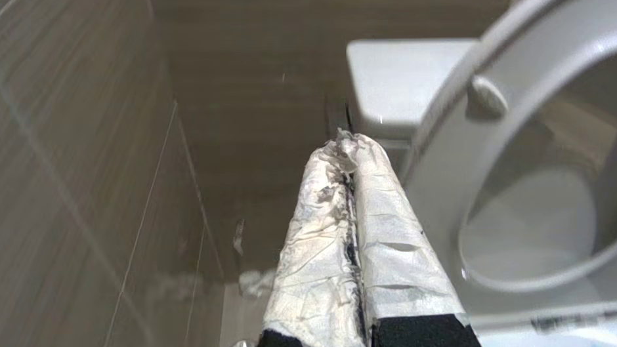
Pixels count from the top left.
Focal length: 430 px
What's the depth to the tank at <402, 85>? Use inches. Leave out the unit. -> 19.0
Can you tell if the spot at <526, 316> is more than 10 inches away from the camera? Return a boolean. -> True
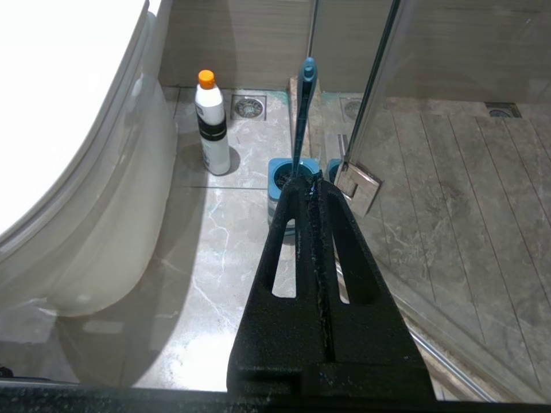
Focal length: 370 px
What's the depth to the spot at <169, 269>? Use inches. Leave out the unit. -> 29.7
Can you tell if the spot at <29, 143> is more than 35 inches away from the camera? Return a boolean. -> False
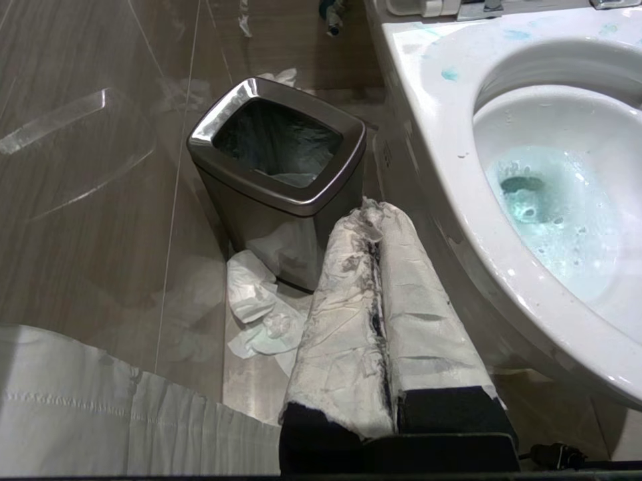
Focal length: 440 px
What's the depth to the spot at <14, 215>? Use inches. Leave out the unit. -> 10.2
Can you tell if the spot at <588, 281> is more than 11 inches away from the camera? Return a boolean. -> True
